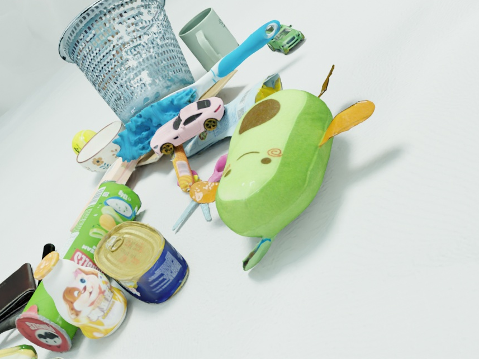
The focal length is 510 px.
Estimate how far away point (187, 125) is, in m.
0.710
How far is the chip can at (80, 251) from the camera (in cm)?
67.6
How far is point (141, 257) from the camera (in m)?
0.576
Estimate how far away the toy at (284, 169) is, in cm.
53.7
